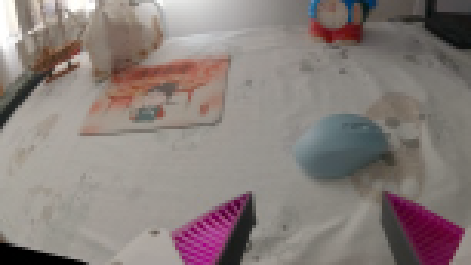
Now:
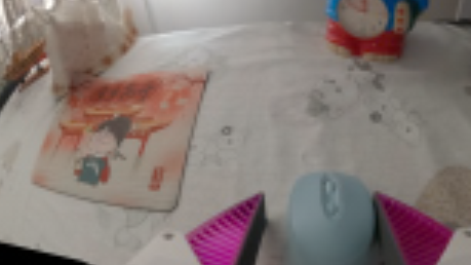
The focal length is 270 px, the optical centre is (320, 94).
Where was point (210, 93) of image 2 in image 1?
[234, 66]
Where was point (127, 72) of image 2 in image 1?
[163, 59]
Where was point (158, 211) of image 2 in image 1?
[207, 124]
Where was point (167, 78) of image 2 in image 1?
[199, 60]
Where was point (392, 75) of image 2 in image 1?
[353, 50]
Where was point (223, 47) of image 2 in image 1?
[237, 42]
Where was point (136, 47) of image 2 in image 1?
[165, 45]
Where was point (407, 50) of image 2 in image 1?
[365, 37]
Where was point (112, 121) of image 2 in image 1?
[160, 86]
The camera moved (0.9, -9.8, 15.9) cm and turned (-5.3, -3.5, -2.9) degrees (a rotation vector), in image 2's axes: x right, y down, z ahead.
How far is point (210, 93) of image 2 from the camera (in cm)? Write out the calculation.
In image 1: (234, 66)
Lens distortion: too large to triangulate
Depth ≈ 29.8 cm
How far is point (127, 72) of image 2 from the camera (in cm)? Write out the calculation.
In image 1: (163, 59)
Lens distortion: too large to triangulate
Depth ≈ 33.4 cm
